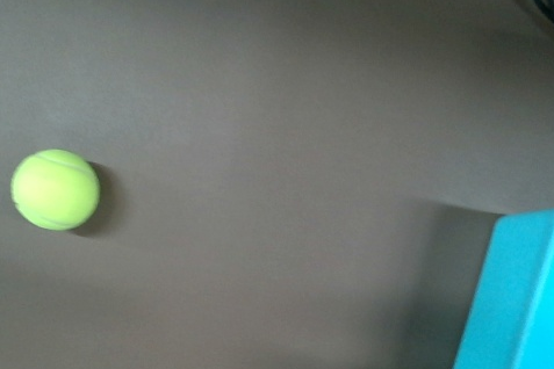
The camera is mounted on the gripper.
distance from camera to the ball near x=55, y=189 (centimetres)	35.3
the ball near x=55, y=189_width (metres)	0.069
